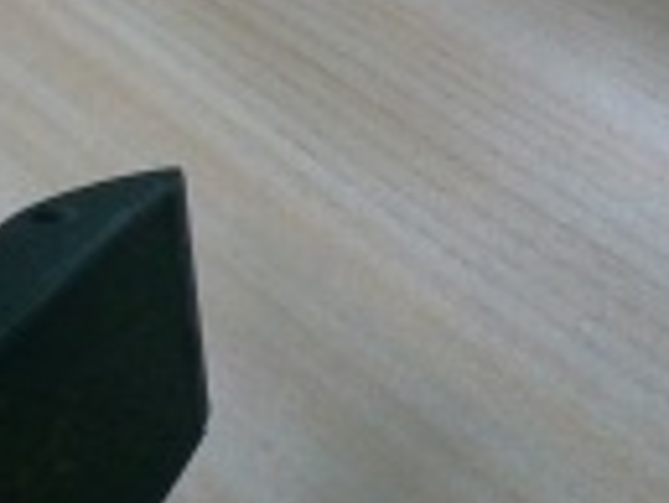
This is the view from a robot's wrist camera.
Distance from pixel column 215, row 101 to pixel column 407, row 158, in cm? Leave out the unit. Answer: 2.6
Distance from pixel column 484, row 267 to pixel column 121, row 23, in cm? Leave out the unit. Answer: 6.0
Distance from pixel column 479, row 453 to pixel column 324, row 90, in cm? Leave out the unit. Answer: 4.9
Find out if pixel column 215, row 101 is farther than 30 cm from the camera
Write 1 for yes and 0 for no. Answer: 0
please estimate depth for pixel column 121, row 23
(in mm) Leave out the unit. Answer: 151
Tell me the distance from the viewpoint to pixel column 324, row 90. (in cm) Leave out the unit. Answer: 13.8
